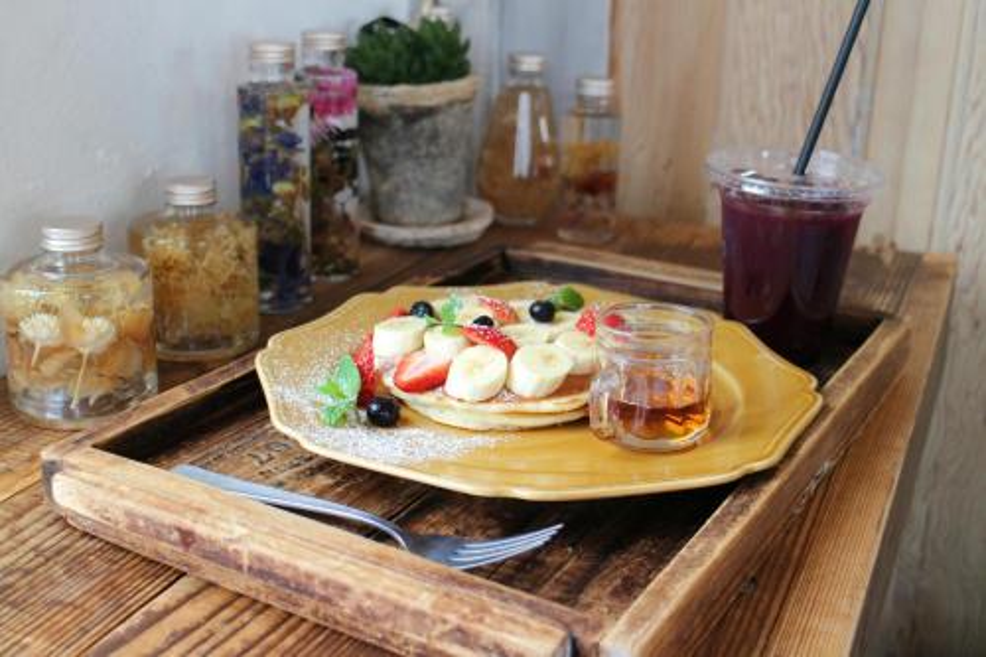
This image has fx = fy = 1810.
- Is the breadth of the small glass bottle at pixel (277, 174) smaller than 26 millimeters? Reply YES or NO.
= NO.
- Which of the pancake at pixel (503, 399) or the small glass bottle at pixel (277, 174) is the shorter distance from the camera?
= pancake
- What is the true 3D distance from the small glass bottle at pixel (277, 174) to the pancake at pixel (503, 399) (millimetres)? Just the number.
= 270
- How far off is the metal fork from whoever took this picture (millimetres)? Just the number.
= 810
- What's the overall length of the yellow ceramic plate (millimetres)? Just the number.
= 257
- how long the small glass bottle at pixel (277, 174) is (millimetres)? Just the number.
= 163
